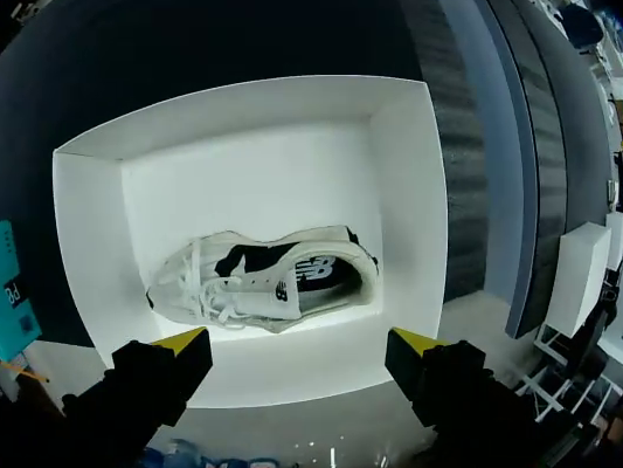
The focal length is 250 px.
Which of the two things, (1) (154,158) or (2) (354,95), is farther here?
(1) (154,158)

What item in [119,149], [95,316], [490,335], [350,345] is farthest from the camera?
[490,335]

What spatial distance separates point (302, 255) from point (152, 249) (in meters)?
0.222

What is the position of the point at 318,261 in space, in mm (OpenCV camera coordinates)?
(9, 33, 300)

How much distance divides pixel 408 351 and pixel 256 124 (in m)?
0.290

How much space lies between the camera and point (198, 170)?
29.4cm

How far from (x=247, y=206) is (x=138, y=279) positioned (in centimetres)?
20.0

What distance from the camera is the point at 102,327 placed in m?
0.193

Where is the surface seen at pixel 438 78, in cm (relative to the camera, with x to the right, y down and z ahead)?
(22.4, -26.8, 32.4)

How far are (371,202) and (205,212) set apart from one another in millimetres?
226

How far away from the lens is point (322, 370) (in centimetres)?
26.3

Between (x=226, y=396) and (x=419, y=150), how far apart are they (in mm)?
334

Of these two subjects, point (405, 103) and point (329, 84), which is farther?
point (405, 103)

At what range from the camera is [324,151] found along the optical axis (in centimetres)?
31.5

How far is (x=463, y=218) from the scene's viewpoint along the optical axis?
14.71 inches

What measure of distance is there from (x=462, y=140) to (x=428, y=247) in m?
0.252

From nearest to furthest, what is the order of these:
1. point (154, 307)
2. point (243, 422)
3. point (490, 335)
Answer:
point (154, 307), point (243, 422), point (490, 335)

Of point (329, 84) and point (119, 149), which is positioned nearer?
point (329, 84)

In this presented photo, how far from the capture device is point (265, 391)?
0.232m

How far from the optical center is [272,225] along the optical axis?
32.2 centimetres

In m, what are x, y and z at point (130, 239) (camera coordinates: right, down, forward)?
(-0.262, 0.006, 0.289)

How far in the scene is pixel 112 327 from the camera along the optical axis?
0.213m

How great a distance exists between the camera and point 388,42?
11.81 inches
